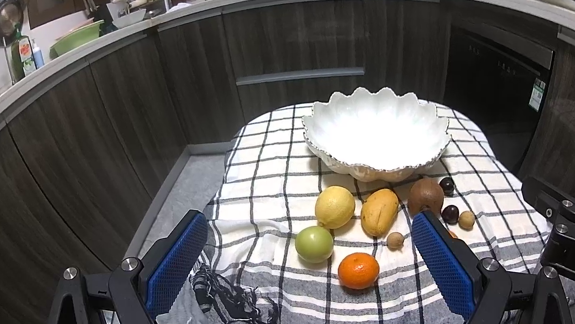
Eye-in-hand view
**Horizontally in the image, is the brown kiwi on the left or the right of the lemon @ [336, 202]?**
right

**I need the cloth @ [273, 309] at the brown kiwi. Do I move it left or right in the picture?**
right

**The lemon stays where it is. Does the cloth @ [273, 309] need to move up or down in the image to get there?**
up

**Which horizontal direction does the white scalloped bowl @ [383, 135] take toward the cloth @ [273, 309] in this image, right or left?**
left

**Is the lemon narrow enough to fit between fingers with a 0.07 metres opening? (Y/N)**
Y

**Would a robot that picked up the brown kiwi and carried it to the white scalloped bowl @ [383, 135] need to move it farther from the camera or closer to the camera?**
farther

**Camera-relative depth: does the white scalloped bowl @ [383, 135] move closer or farther to get to the lemon?**
closer

**With the camera as the reference point, is the white scalloped bowl @ [383, 135] farther or closer than the cloth @ [273, 309]?**
farther

